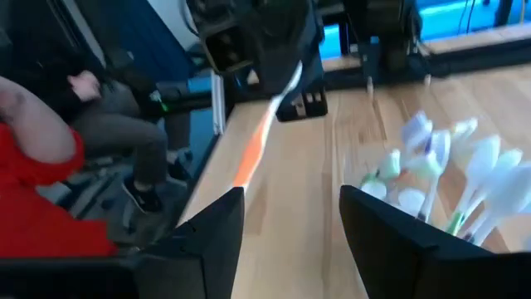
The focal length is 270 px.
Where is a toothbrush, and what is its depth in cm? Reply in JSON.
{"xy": [437, 144], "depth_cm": 19.3}
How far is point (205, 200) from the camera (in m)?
0.43
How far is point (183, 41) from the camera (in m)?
3.17
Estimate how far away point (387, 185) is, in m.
0.25
